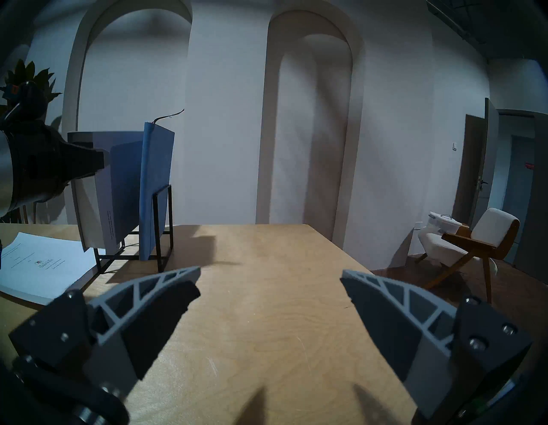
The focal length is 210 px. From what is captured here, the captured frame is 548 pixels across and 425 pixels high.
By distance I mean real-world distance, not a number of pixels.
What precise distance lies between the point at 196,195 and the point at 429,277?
226.2 centimetres

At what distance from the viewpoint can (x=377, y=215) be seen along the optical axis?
1815 millimetres

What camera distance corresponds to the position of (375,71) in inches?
58.64

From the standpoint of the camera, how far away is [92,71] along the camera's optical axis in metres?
1.12

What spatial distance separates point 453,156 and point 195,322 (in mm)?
3205

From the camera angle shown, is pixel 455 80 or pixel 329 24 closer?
pixel 329 24

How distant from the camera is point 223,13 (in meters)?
1.12

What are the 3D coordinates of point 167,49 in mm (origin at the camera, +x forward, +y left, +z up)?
(1233, 716, 1125)

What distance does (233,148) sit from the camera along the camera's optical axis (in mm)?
1357

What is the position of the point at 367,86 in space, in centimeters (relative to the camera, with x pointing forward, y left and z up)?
(150.2, -75.5, 99.3)

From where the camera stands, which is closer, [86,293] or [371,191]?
[86,293]

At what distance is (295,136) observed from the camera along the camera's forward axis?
164.4 cm

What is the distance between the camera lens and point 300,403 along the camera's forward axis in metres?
0.16

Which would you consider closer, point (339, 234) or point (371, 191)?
point (371, 191)

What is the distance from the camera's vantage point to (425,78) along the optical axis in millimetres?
1631

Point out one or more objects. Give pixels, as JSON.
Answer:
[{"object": "black wire rack", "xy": [164, 225]}]

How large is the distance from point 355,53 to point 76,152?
208.0cm

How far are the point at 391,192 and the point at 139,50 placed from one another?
227.5 centimetres
